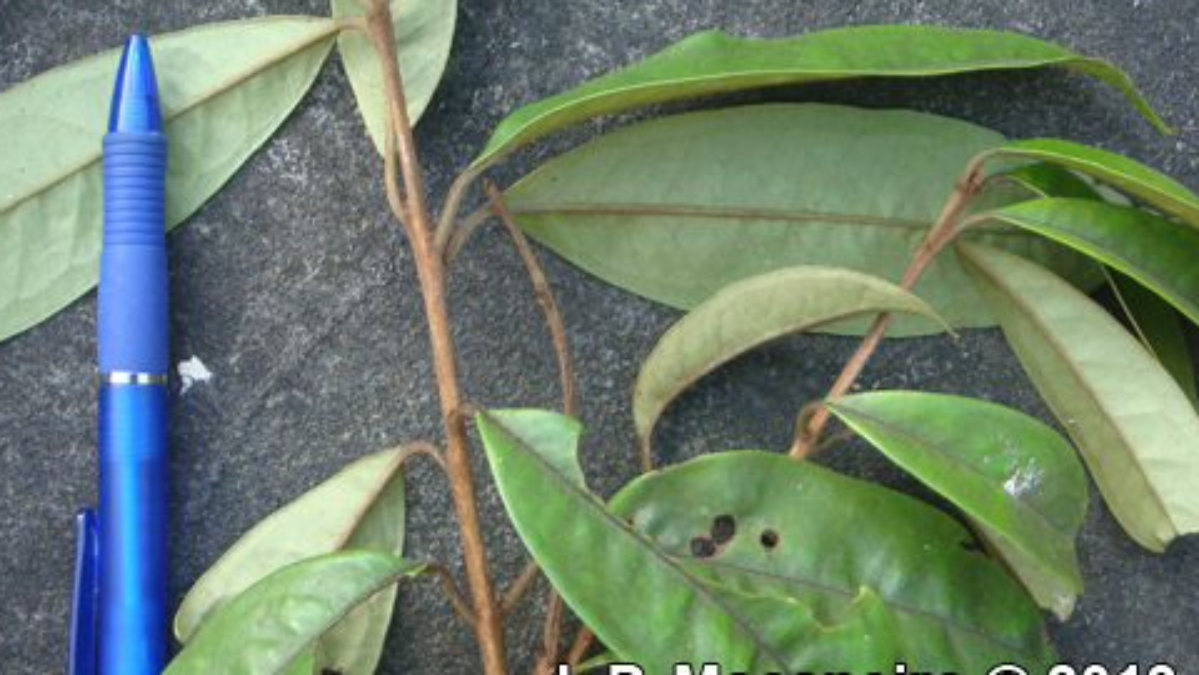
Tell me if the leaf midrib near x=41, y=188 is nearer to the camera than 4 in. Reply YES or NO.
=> NO.
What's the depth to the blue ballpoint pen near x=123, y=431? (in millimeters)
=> It's 270 mm away.
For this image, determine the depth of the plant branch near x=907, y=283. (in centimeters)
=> Maybe 26.6 cm.
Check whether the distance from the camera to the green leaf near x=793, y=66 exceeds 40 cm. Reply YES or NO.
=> NO.
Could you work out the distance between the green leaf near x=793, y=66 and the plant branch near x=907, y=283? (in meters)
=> Looks like 0.053 m.
